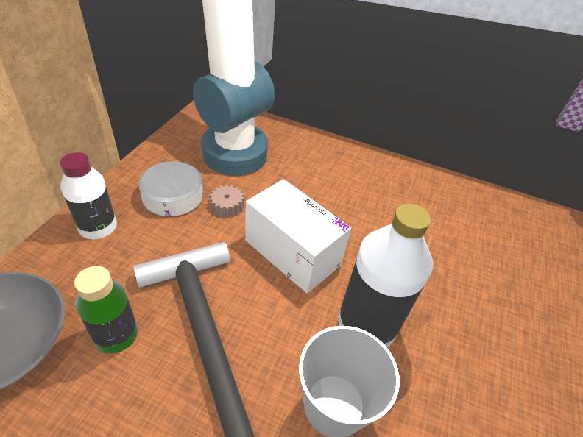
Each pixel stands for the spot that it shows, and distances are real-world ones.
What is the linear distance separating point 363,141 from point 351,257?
1.42 m

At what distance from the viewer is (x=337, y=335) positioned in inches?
15.64

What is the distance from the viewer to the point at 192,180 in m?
0.58

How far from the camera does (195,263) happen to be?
19.74 inches

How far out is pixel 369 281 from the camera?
391 millimetres

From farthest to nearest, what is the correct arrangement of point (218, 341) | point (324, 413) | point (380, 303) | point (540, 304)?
point (540, 304)
point (218, 341)
point (380, 303)
point (324, 413)

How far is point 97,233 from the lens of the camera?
0.53 metres

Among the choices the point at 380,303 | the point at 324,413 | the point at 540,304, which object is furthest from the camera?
the point at 540,304

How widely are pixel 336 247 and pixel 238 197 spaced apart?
172mm

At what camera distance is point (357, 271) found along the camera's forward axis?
0.41m

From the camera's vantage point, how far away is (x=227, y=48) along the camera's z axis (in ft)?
1.73

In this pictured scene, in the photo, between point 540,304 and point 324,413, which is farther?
point 540,304

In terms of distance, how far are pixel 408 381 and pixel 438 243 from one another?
215mm

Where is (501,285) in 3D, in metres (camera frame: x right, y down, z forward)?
(0.273, 0.087, 0.546)

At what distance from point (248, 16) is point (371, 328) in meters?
0.40

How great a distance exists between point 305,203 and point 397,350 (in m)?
0.20

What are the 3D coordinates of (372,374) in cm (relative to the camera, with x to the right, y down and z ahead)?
(7.8, 14.9, 40.3)

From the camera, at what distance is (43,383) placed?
0.41 metres

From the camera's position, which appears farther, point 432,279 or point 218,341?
point 432,279

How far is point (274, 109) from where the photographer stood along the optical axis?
6.597 feet

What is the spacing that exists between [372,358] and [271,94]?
38.8 cm

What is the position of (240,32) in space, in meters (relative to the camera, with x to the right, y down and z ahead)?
(-0.063, -0.230, 0.520)
